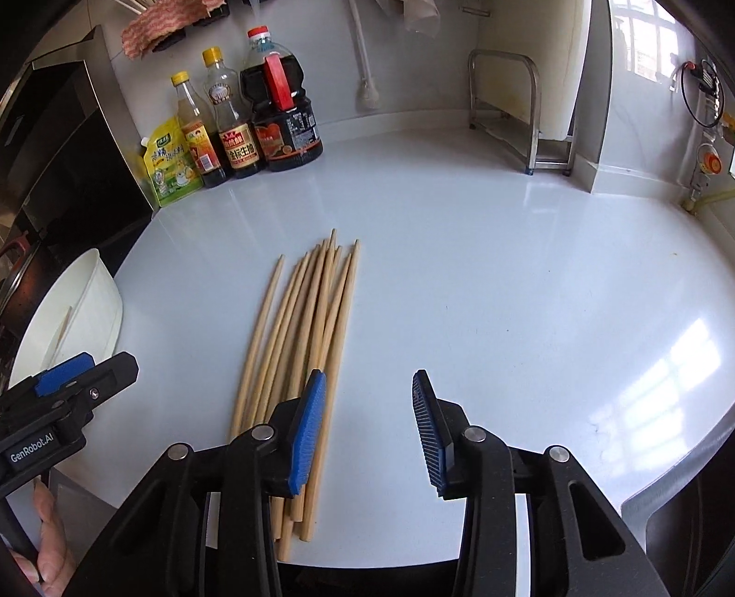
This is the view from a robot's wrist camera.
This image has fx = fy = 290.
- camera-to-spot at <193, 259> distance: 0.31 m
- camera-to-spot at <159, 147> distance: 0.41 m
- camera-to-spot at <284, 210> distance: 0.33 m
- camera-to-spot at <261, 282> distance: 0.25 m
- camera-to-spot at <197, 375> distance: 0.20 m
- camera-to-spot at <235, 104> distance: 0.35 m
